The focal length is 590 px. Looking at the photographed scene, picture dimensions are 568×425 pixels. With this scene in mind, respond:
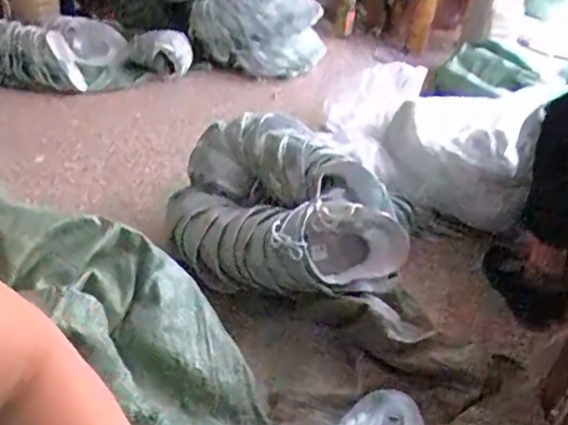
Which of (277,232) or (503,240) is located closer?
(277,232)

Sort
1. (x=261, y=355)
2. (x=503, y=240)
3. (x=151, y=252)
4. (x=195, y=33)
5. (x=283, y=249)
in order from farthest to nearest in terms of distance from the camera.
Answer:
(x=195, y=33) > (x=503, y=240) > (x=261, y=355) > (x=283, y=249) > (x=151, y=252)

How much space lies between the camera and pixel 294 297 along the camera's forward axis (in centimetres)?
106.8

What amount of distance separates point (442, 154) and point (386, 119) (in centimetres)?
26.9

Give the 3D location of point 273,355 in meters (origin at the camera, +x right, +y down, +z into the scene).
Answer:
(-0.020, 0.278, 1.148)

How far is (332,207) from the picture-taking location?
1.073 meters

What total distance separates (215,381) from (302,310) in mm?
258

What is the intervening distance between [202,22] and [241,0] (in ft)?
0.489

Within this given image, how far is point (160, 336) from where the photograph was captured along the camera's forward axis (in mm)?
841

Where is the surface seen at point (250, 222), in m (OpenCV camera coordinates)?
(-0.061, 0.019, 1.084)

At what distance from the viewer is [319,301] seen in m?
1.043

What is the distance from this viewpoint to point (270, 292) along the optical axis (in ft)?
3.590

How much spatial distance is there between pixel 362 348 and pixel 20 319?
0.820 m

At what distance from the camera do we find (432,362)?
0.997 m

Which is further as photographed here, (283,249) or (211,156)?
(211,156)

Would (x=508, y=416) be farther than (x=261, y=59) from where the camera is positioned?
No

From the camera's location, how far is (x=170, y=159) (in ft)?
5.040

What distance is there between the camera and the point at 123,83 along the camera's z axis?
189.7 cm

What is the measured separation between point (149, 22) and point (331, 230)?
4.207 ft

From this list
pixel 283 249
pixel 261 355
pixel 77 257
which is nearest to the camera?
pixel 77 257

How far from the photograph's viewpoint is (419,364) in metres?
1.006

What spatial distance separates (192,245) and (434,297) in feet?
2.031

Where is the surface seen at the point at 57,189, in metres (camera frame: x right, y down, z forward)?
(-0.554, -0.057, 1.441)
